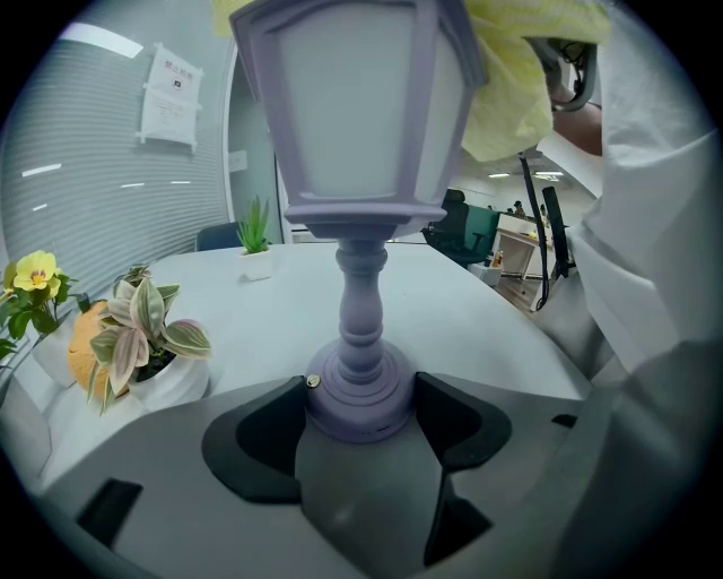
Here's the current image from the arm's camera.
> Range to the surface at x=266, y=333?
The distance between the lens and the surface at x=266, y=333 is 155 millimetres.
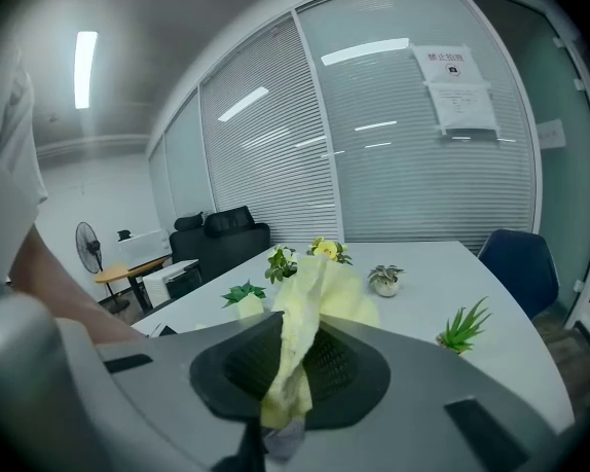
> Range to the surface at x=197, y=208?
The distance between the lens and the surface at x=197, y=208 is 1483 millimetres.
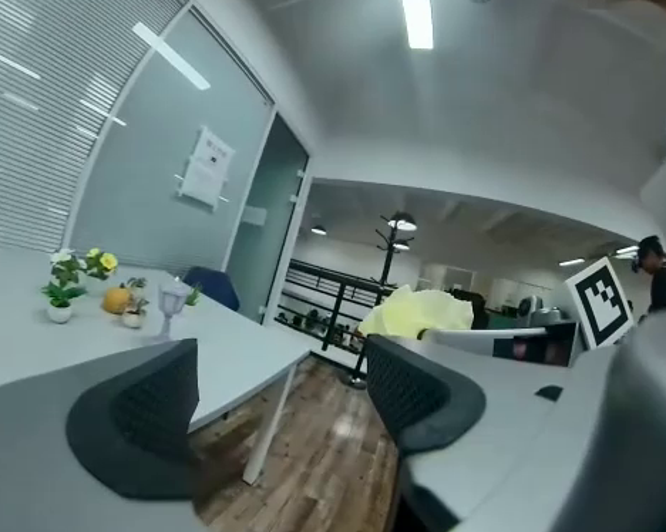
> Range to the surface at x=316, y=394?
The distance between the lens and the surface at x=316, y=394 is 1822 millimetres.
